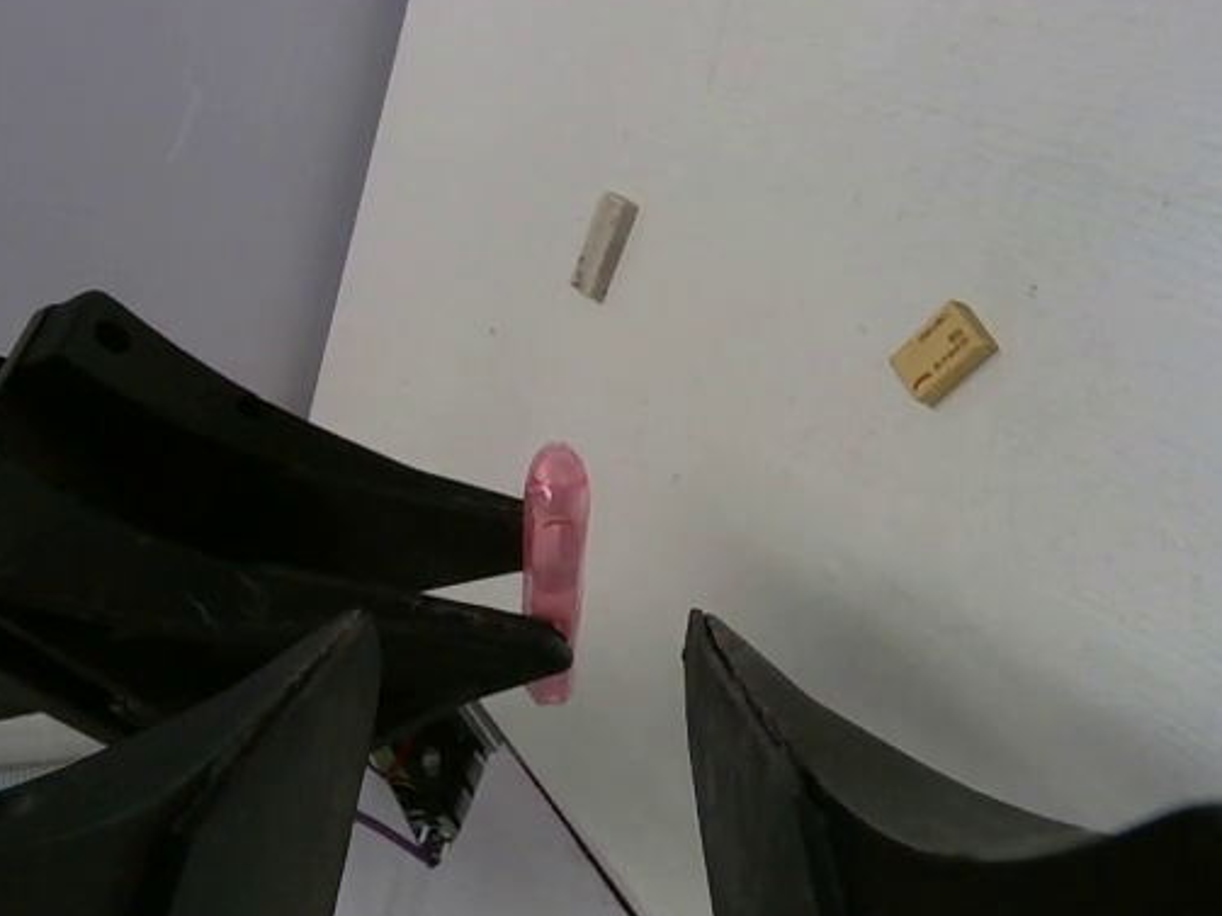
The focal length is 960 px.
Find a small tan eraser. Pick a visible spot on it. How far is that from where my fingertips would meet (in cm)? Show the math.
Where the fingertips would meet: pixel (531, 633), depth ≈ 14.9 cm
Small tan eraser: pixel (941, 355), depth ≈ 34.3 cm
Forward = object depth − fingertip depth = 34.3 − 14.9 = 19.4 cm
Right of the fingertips ≈ 14.0 cm
Down from the fingertips ≈ -7.8 cm
Distance = √(forward² + right² + down²) = √(19.4² + 14.0² + (-7.8)²) = 25.2 cm
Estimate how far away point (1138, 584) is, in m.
0.299
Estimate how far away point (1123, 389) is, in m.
0.304
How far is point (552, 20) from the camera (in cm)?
56.7
